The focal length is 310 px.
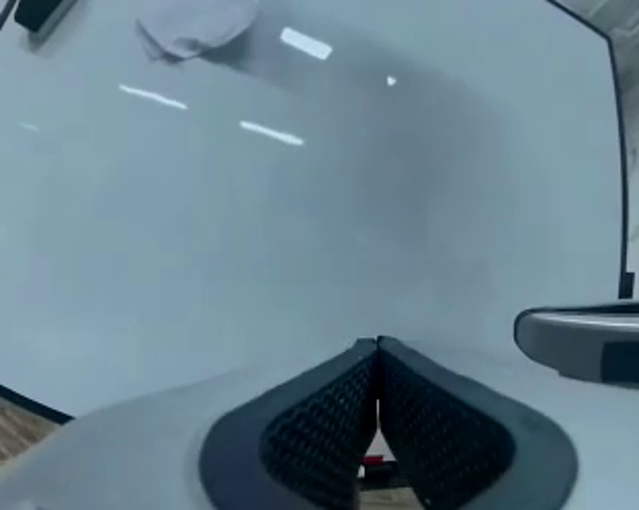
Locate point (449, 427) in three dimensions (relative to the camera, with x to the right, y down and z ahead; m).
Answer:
(0.032, 0.047, 0.075)

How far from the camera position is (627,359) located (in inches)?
3.84

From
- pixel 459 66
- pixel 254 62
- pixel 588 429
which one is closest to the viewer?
pixel 254 62

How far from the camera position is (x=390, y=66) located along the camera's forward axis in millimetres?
388

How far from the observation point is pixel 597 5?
3.979ft

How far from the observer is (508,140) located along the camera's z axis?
421 mm

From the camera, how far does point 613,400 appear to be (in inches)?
19.36

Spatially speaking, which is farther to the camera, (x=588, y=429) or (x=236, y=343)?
(x=588, y=429)

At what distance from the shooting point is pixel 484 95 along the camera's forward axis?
41.2cm

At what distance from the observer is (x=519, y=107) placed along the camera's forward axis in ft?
1.38

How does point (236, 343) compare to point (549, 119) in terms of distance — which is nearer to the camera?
point (236, 343)

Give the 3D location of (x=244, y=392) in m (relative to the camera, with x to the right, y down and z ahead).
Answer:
(-0.096, 0.176, 0.395)

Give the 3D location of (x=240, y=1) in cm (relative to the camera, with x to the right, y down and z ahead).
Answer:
(-11.7, -32.6, 32.1)

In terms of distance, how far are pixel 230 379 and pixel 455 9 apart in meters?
0.68

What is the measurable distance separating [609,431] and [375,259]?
69.9cm

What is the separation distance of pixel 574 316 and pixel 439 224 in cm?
30.5

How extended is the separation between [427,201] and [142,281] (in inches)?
15.17

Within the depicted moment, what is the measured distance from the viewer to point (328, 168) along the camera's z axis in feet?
1.28

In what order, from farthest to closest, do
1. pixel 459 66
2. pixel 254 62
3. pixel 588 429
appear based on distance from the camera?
1. pixel 588 429
2. pixel 459 66
3. pixel 254 62

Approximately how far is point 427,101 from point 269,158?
24.7 cm

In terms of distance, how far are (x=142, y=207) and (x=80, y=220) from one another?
0.287 ft

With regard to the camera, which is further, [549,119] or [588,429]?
[588,429]

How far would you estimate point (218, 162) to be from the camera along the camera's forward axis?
0.37 meters
